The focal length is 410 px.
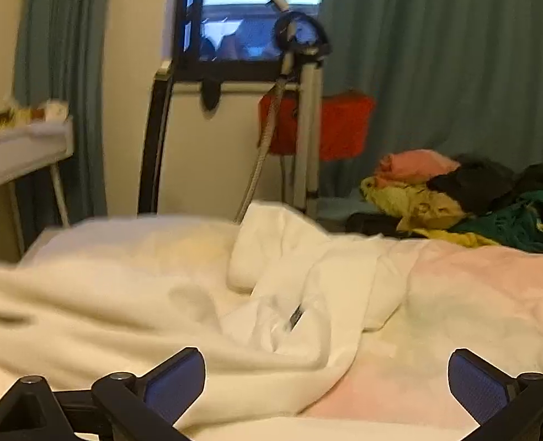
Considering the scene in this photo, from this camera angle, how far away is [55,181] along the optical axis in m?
1.657

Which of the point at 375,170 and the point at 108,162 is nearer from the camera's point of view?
the point at 375,170

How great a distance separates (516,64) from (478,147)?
1.375 ft

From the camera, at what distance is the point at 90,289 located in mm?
320

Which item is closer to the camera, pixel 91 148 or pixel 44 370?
pixel 44 370

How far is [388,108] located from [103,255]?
1346 mm

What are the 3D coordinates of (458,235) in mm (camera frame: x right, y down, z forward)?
(565, 38, 1165)

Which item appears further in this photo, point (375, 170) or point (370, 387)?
point (375, 170)

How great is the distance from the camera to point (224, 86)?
172.5 cm

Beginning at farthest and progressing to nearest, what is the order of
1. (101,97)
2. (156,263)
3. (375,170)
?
(101,97) > (375,170) > (156,263)

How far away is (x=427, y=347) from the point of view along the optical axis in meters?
0.401

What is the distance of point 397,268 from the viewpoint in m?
0.540

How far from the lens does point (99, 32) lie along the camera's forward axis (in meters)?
1.645

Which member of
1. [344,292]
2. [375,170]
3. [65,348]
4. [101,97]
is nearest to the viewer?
[65,348]

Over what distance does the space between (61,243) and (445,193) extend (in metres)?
1.147

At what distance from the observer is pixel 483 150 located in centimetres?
157.2

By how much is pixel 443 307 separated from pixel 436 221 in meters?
0.817

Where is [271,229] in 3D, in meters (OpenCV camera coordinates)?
(0.000, 0.012, 0.537)

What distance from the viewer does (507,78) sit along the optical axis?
1462mm

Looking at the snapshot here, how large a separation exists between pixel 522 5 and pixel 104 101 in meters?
1.909

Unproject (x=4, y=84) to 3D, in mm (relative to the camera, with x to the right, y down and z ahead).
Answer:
(-1303, -672, 1620)

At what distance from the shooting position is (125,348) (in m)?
0.303

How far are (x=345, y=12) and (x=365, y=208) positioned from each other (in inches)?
31.03
